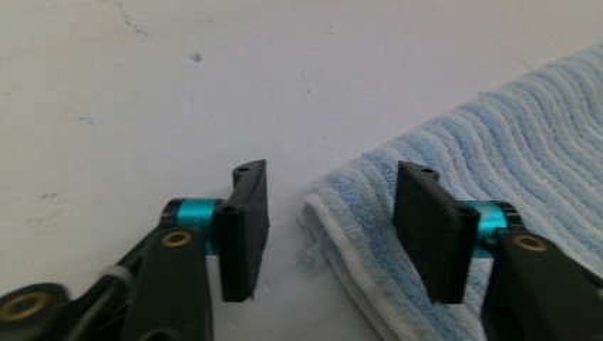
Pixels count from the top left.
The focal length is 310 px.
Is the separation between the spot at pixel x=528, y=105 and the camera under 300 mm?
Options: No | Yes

Yes

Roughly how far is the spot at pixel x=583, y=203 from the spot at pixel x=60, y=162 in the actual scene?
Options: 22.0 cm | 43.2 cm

22.0 cm

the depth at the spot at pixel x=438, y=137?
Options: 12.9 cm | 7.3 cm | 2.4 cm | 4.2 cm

12.9 cm

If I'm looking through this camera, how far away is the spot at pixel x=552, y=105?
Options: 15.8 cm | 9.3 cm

15.8 cm

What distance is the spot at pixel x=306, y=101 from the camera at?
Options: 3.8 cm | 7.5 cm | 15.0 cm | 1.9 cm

15.0 cm

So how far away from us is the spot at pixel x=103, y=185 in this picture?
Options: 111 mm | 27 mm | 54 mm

111 mm

